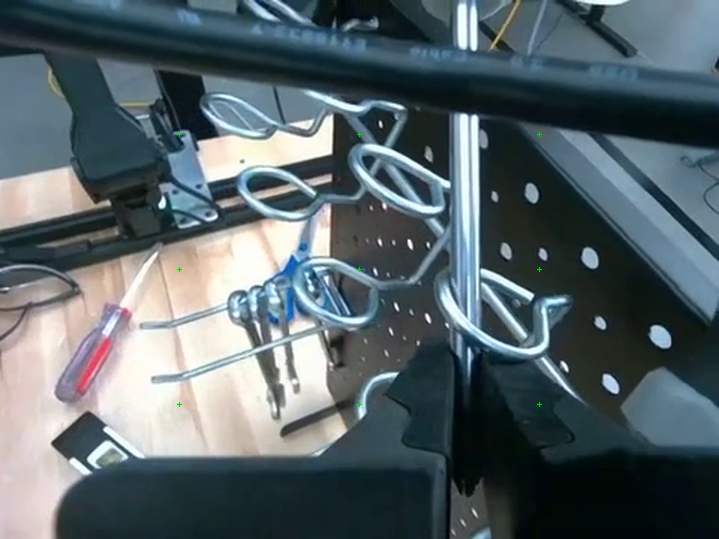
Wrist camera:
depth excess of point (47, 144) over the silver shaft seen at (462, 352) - 1749 mm
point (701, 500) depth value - 32 mm
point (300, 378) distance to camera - 538 mm
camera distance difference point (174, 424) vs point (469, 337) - 412 mm
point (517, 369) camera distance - 83 mm
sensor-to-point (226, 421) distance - 507 mm
